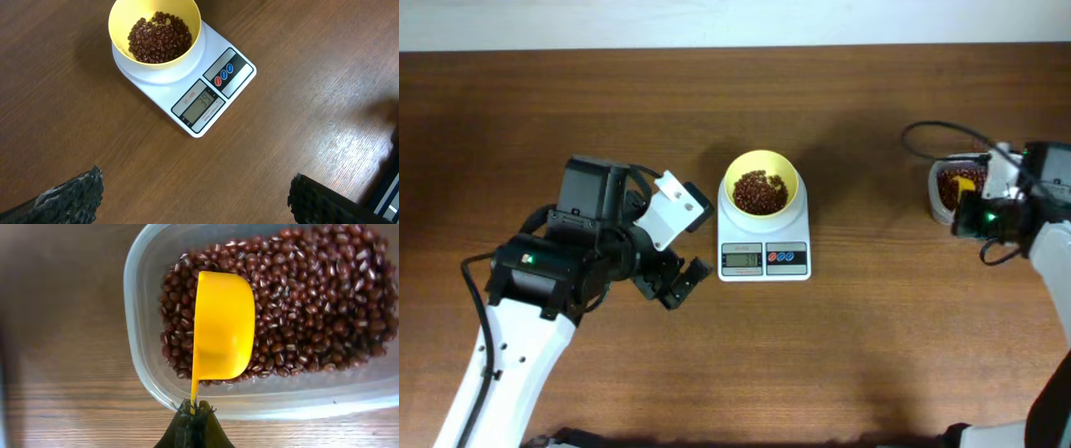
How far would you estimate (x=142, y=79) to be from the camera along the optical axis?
296 mm

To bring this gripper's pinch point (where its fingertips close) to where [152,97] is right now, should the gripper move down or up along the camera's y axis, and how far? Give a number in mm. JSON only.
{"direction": "up", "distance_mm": 57}

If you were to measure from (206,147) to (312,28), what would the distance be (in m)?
0.291

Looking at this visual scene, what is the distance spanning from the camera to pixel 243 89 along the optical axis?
0.337 metres

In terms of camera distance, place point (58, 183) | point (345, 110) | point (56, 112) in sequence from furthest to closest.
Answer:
point (345, 110)
point (56, 112)
point (58, 183)

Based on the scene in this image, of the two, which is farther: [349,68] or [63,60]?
[349,68]

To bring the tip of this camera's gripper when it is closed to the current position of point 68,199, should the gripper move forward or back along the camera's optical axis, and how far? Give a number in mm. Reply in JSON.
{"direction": "back", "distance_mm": 25}

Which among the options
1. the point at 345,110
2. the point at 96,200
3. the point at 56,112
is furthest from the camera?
the point at 345,110

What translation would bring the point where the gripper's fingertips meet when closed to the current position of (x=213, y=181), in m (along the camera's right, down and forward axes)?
(0.022, 0.071, 0.211)

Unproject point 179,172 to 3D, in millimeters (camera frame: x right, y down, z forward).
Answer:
(-30, 90, 306)

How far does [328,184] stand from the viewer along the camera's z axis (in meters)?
0.314

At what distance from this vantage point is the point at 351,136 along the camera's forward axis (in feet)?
1.085

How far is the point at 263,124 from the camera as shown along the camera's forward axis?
328mm

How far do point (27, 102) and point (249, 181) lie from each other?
0.368 metres

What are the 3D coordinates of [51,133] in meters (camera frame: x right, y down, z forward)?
(-0.228, 0.032, 0.309)

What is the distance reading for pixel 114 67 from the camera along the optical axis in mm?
335

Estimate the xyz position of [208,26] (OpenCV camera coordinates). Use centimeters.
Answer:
(1.4, -14.2, 33.2)

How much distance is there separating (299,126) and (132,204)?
286 mm

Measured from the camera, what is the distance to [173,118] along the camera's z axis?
30.3 centimetres

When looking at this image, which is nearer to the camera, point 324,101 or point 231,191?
point 231,191

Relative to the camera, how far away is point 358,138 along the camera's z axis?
13.02 inches

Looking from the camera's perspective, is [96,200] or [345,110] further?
[345,110]

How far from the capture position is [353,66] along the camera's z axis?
0.356 metres

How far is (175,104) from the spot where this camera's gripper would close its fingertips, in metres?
0.217

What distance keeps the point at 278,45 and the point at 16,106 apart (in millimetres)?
444

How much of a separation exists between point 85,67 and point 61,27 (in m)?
0.087

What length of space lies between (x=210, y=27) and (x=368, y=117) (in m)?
0.307
